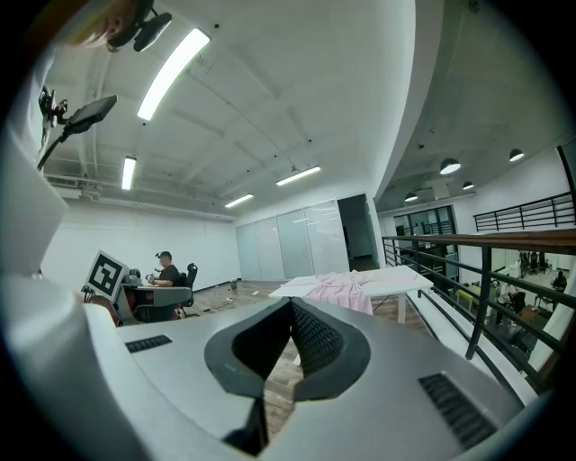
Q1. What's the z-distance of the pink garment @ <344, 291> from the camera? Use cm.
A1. Its depth is about 82.9 cm.

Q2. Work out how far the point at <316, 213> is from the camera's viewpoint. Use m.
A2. Around 4.132 m.

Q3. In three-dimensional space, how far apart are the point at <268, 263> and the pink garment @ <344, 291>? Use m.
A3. It comes to 4.180 m.

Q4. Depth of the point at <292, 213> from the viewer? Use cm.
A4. 446.9 cm.

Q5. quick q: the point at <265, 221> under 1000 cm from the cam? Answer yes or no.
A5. yes

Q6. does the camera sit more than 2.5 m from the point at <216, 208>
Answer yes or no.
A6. yes

